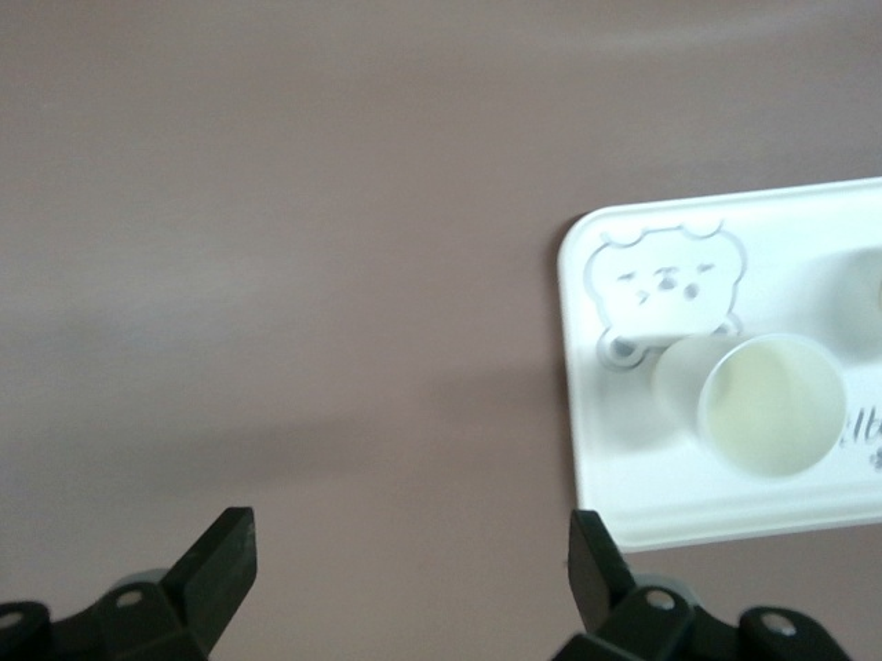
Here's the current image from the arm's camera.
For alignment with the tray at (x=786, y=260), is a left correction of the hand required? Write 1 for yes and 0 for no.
0
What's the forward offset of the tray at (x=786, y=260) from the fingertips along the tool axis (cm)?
Around 19 cm.
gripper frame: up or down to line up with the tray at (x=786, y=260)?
Up.
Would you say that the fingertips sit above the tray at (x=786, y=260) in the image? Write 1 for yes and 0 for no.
0.
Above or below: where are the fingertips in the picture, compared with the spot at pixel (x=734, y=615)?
Above.
